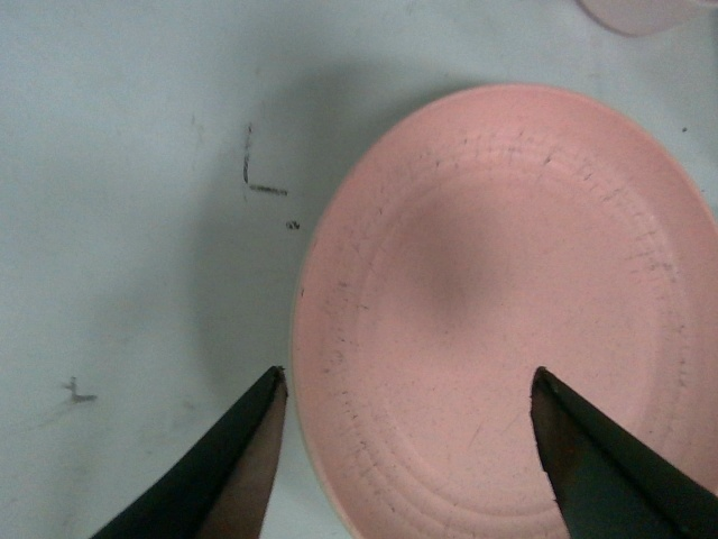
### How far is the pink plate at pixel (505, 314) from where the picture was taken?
20.8 cm

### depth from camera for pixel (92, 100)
17.8 cm

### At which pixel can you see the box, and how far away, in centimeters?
no box visible

